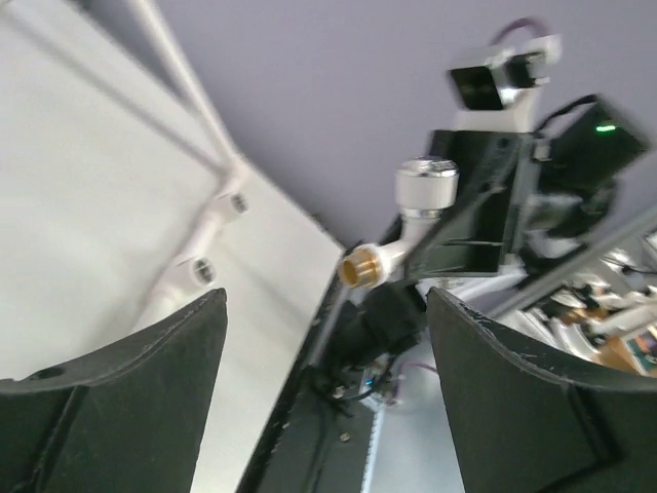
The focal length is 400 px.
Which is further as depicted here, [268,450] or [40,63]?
[40,63]

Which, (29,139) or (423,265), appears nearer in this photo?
(423,265)

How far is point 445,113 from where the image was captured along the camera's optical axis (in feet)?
2.31

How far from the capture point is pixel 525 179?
283 millimetres

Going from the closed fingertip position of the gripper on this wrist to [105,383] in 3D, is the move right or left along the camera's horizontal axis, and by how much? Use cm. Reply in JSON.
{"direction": "left", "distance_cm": 3.8}

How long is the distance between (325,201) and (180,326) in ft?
2.42

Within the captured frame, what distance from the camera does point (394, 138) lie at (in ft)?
2.44

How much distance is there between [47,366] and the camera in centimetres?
32.5

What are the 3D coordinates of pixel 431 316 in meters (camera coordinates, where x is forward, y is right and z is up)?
(0.142, 0.035, -0.024)

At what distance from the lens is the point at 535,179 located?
0.972ft

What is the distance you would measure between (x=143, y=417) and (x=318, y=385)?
1.459 ft

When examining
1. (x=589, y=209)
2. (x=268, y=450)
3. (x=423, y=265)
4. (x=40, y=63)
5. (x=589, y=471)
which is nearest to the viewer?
(x=589, y=471)

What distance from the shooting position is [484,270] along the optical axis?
28.7cm

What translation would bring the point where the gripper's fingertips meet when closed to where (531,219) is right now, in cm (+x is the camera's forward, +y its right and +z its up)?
(18.0, 16.7, 4.3)

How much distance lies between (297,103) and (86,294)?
1.692 ft

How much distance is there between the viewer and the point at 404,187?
258 mm

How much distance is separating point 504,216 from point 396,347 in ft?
0.89

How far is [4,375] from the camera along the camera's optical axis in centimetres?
30.2

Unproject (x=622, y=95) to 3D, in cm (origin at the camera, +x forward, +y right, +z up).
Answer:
(63.4, 46.4, 24.7)

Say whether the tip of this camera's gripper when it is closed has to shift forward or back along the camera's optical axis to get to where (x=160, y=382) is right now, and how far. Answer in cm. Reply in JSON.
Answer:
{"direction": "back", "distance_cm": 5.8}

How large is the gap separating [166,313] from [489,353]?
14.70 inches

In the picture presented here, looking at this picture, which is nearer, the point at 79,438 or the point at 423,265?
the point at 79,438

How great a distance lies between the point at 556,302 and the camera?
4.448 feet

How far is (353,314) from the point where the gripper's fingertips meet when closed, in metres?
0.51

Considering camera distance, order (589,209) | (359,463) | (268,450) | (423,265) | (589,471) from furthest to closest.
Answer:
(359,463)
(268,450)
(589,209)
(423,265)
(589,471)

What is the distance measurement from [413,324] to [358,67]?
0.46 m

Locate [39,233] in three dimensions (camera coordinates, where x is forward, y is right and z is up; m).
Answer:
(0.389, -0.287, 0.016)
